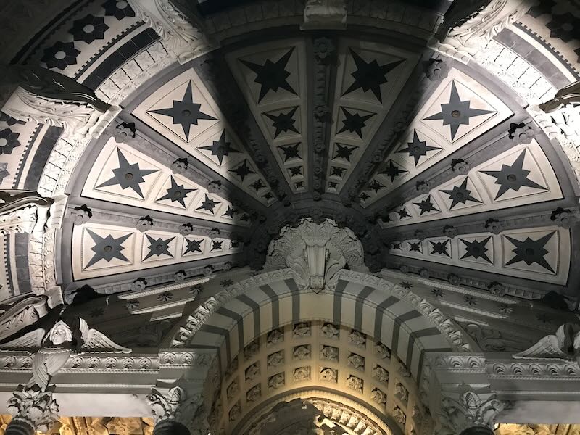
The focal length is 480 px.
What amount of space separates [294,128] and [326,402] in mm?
5014

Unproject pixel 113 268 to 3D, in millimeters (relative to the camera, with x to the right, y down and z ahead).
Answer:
(-2591, 750, 6977)

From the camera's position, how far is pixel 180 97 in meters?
5.93

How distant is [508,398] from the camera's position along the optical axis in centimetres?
557

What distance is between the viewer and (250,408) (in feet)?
27.1

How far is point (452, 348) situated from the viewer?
618 centimetres

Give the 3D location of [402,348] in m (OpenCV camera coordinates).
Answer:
(1.61, 1.88, 6.84)

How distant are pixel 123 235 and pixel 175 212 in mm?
797

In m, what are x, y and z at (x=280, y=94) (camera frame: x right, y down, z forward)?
(-0.13, -1.57, 6.07)

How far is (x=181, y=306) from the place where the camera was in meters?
6.94

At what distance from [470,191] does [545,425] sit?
3464 millimetres

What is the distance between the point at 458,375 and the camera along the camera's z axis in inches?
228

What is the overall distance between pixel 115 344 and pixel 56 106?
3033 mm

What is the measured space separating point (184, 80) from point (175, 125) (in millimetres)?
618

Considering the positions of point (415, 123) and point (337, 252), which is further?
point (337, 252)

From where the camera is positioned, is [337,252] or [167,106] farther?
[337,252]

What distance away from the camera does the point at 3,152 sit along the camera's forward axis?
18.1 ft

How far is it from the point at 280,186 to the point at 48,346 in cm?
378

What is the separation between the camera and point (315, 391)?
8.62 m

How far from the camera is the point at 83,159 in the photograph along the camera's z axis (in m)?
6.00

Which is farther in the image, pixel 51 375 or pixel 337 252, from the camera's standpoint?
pixel 337 252
